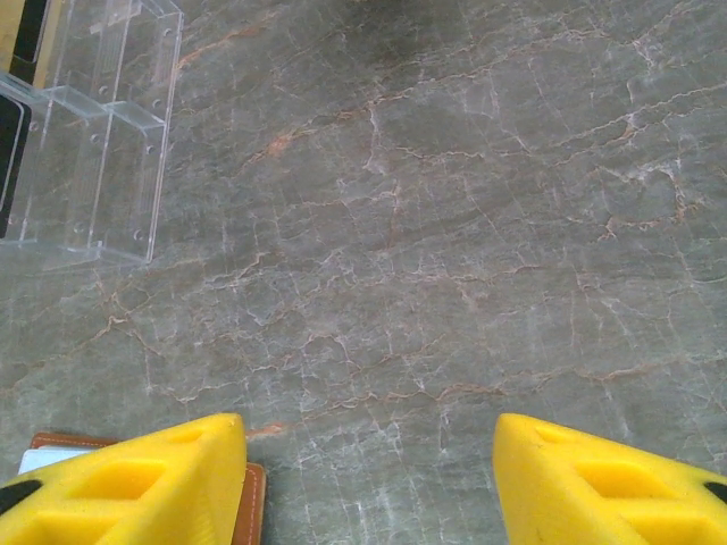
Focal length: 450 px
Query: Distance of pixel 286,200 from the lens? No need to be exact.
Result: 27 centimetres
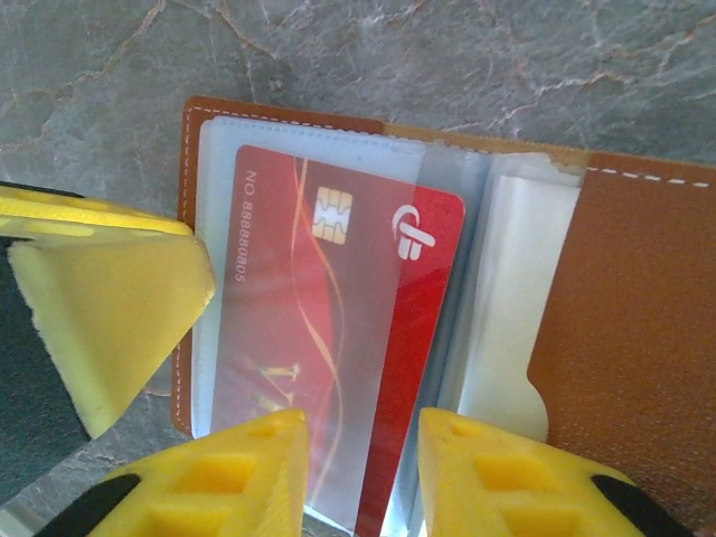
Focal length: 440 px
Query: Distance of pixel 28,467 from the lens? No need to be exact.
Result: 7 centimetres
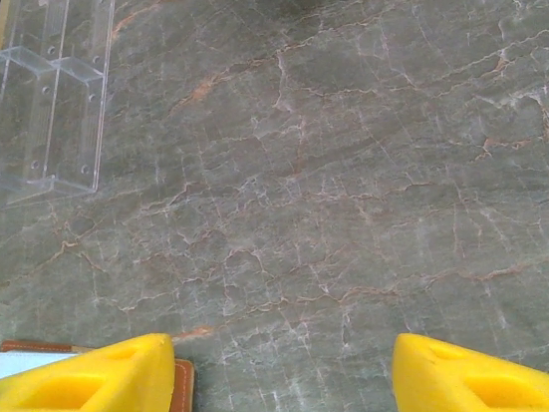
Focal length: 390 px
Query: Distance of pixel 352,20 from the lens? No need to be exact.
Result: 26 centimetres
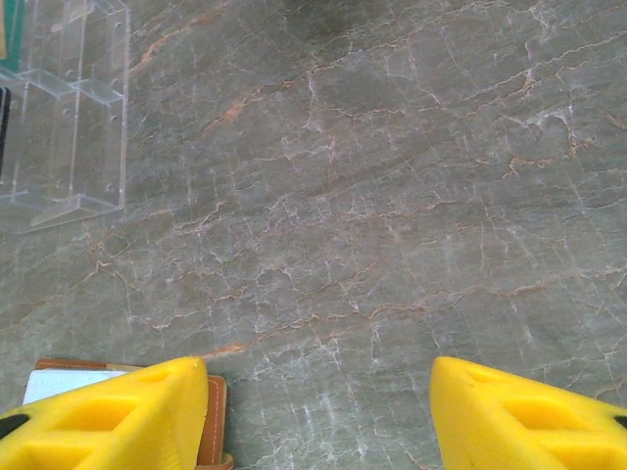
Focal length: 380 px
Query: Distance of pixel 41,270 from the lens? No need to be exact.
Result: 30 centimetres
